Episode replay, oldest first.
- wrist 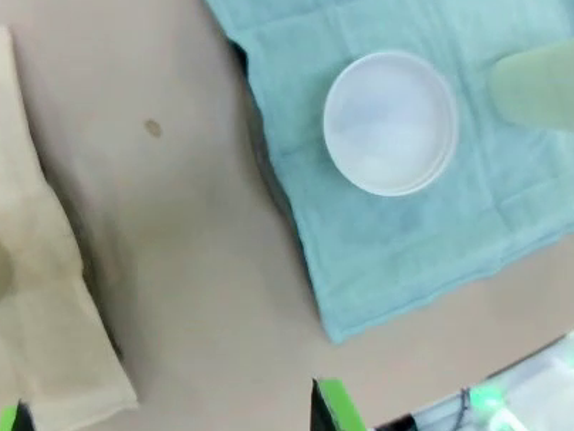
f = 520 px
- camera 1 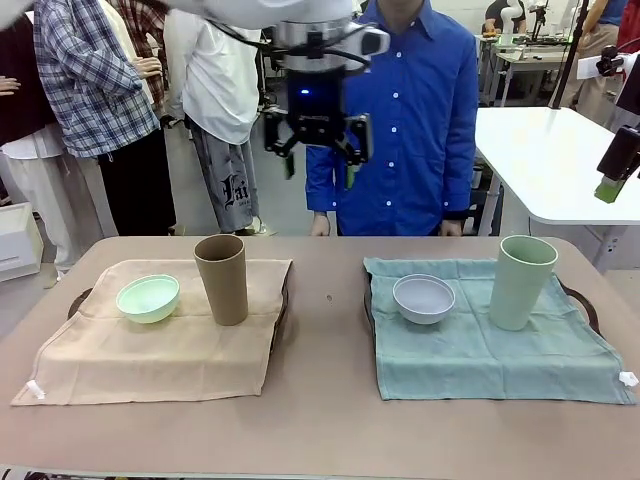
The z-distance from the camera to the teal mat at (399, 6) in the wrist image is 17 in.
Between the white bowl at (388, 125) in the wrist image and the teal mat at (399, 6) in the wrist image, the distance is 4 in.
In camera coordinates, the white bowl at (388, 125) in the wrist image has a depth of 17 in.
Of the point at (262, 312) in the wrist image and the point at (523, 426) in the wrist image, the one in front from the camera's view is the point at (262, 312) in the wrist image.
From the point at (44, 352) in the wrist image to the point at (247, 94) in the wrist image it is 11 in.
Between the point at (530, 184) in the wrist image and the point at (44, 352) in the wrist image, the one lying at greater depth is the point at (530, 184) in the wrist image.
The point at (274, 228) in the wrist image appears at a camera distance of 18 in.
